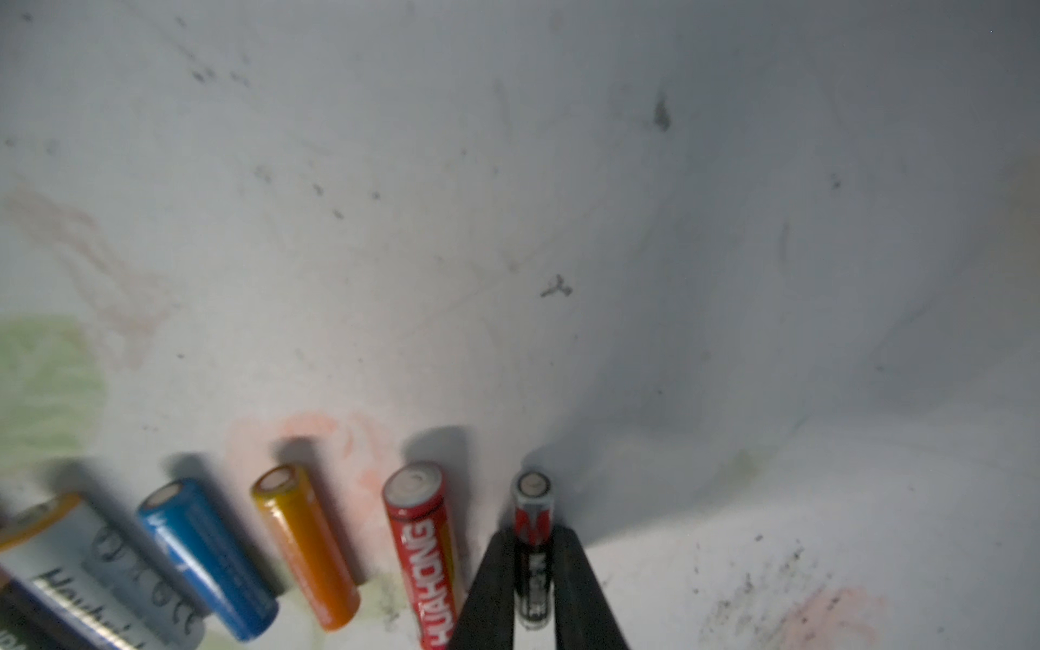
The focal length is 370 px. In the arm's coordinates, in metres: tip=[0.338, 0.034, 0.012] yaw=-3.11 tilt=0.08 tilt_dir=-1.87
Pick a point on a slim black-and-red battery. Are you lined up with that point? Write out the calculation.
Slim black-and-red battery: at (531, 506)
Going straight down, the gripper lands at: (524, 542)
Gap right in the image ≈ 0.002 m
Gap up in the image ≈ 0.019 m
Image right, in the arm's axes = (cos(yaw), sin(yaw)) = (cos(-3.11), sin(-3.11)) = (-1.000, -0.032)
Image up, in the arm's axes = (-sin(yaw), cos(yaw)) = (0.032, -1.000)
Move = gap right × image right + gap up × image up = 0.002 × (-1.000, -0.032) + 0.019 × (0.032, -1.000) = (-0.001, -0.019) m
Target = tip + move = (0.338, 0.034) + (-0.001, -0.019) = (0.337, 0.015) m
Length of the move = √((-0.001)² + (-0.019)²) = 0.019 m
Lined up (within 0.02 m)? 0.019 < 0.02, so yes
